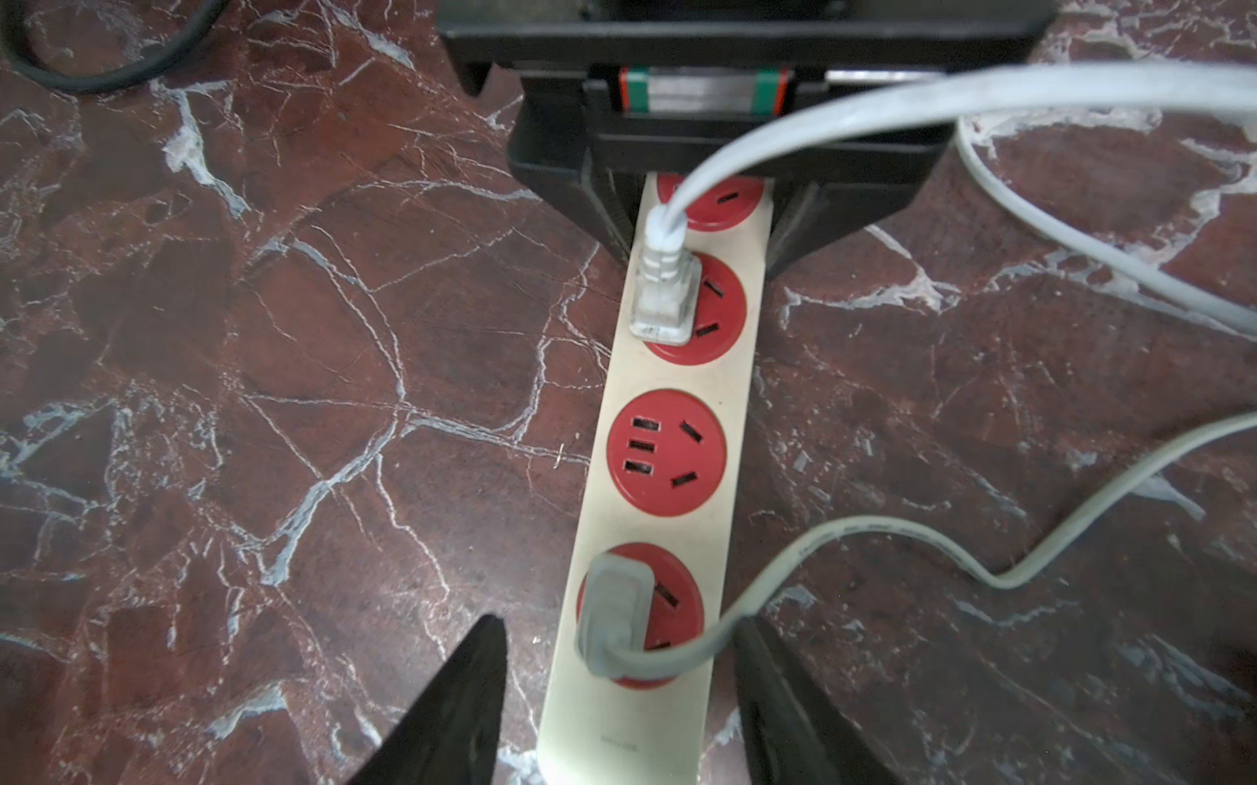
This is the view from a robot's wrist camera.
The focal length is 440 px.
- How much is the width of the small white plug at (617, 600), in centimetres?
- approximately 1.8 cm
- Tell me the distance from the camera to the power strip. (in centimetres)
- approximately 12.2 cm
- Along the viewing direction, how far away is the small white plug at (617, 600), in centimetres?
- approximately 11.7 cm
